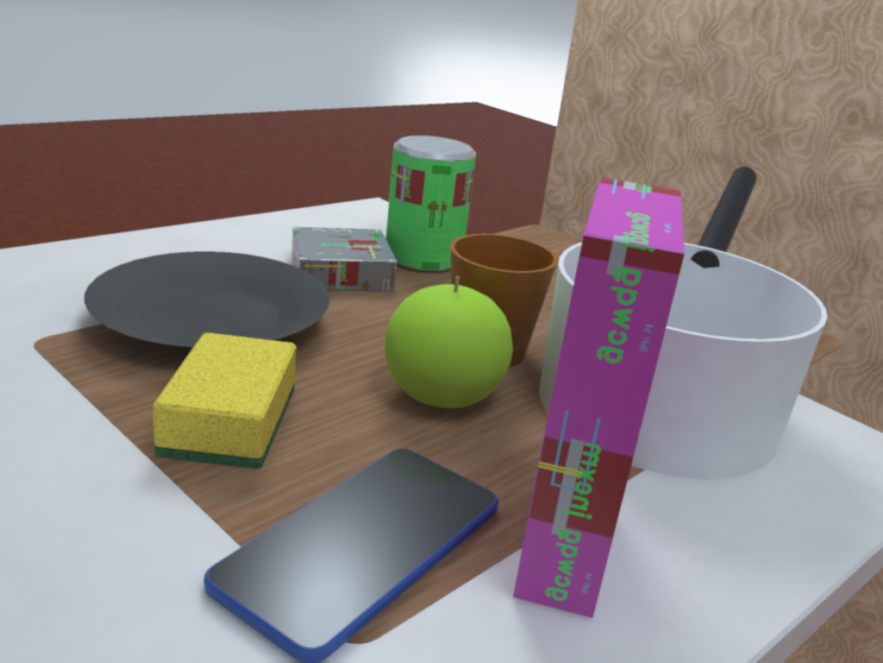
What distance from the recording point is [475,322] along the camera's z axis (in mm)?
514

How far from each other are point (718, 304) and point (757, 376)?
14.8 centimetres

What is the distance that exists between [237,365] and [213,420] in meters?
0.054

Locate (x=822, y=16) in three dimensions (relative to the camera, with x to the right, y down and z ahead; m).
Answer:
(0.389, -0.321, 0.855)

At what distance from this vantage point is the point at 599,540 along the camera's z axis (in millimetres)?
374

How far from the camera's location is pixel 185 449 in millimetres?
464

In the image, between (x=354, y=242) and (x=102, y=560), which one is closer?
(x=102, y=560)

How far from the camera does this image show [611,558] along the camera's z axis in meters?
0.435

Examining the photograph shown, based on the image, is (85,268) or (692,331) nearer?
(692,331)

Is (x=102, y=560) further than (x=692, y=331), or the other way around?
(x=692, y=331)

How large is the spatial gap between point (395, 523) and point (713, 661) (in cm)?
16.2

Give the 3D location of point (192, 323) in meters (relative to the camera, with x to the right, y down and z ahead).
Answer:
(-0.182, -0.006, 0.612)

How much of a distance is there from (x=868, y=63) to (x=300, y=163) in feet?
12.676

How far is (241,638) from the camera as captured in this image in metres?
0.359

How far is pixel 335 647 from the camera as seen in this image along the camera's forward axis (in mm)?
355

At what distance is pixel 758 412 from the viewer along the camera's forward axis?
496 millimetres

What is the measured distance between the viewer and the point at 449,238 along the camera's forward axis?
75.4cm
